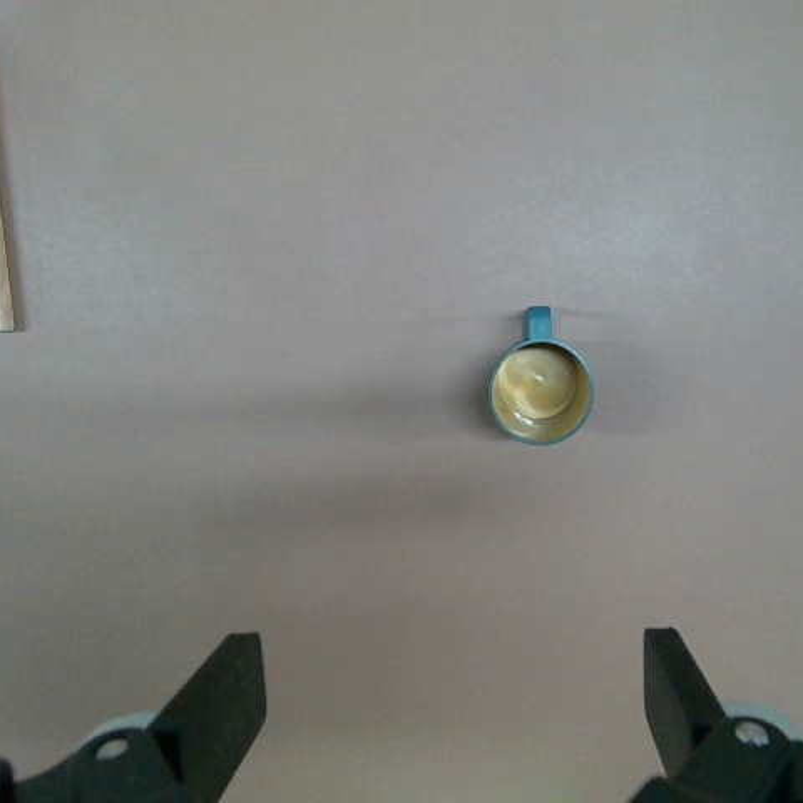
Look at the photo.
How should I move, left or right, to get my gripper in line with the cup?
=> The cup lies to the gripper's right.
As viewed from the wrist camera, by how much is the cup above or below the gripper's line?
=> To bring the jaws onto the cup vertically in the wrist view, the gripper should travel 21 mm up.
What's the approach distance from the fingertips to the cup?
=> Depth-wise, along the approach, the cup lies in front of the fingers by 424 mm.
